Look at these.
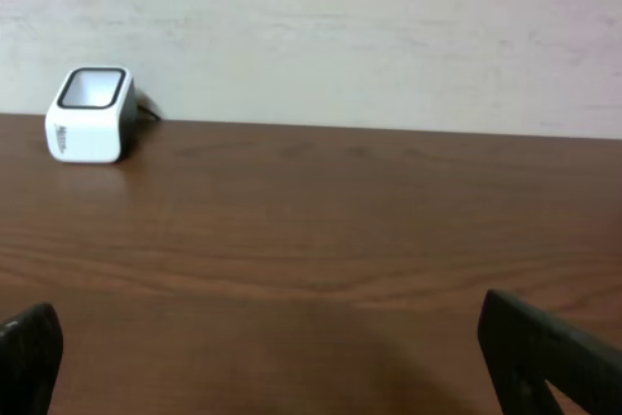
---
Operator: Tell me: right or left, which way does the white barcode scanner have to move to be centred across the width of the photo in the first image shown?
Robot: right
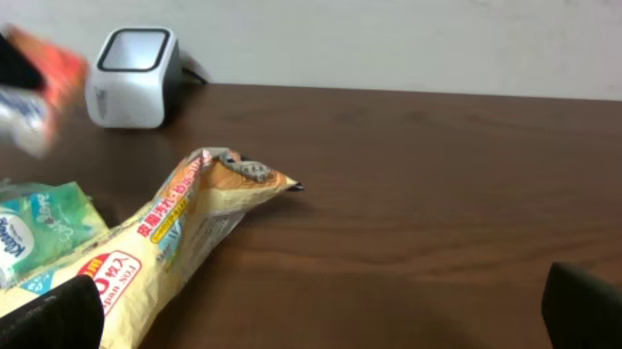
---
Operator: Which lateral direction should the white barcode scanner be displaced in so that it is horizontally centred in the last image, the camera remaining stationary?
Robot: right
